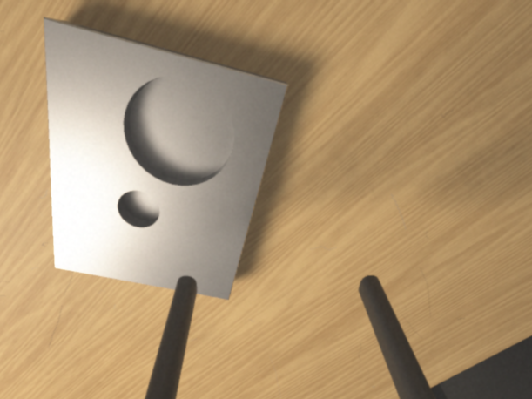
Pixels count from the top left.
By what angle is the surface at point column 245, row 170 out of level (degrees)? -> 0
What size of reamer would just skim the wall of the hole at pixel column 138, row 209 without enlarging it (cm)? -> 1.7
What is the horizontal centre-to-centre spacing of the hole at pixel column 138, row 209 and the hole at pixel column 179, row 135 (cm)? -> 3.7
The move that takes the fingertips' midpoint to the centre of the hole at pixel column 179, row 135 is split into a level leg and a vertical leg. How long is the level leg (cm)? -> 6.2
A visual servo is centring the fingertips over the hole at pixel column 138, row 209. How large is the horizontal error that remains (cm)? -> 6.0
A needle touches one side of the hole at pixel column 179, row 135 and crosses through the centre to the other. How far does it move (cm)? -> 4.1
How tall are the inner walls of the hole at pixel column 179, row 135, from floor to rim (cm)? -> 0.6
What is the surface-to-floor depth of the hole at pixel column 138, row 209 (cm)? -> 0.7
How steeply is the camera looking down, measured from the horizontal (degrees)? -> 65
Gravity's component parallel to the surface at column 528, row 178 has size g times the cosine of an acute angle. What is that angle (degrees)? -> 90
